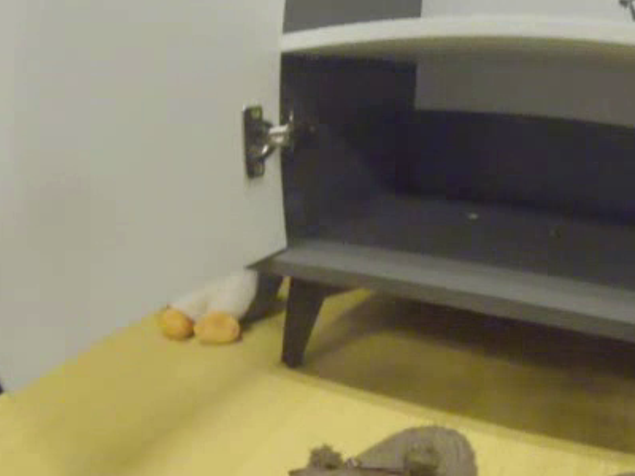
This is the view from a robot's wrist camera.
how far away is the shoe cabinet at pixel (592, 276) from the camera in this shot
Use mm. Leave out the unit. 309
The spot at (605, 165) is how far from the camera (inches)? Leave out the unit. 18.4
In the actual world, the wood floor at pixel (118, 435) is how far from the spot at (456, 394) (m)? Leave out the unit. 0.287
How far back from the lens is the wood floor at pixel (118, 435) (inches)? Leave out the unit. 14.7
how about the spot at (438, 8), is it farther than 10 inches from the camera Yes.
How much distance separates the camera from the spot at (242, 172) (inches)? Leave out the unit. 14.5
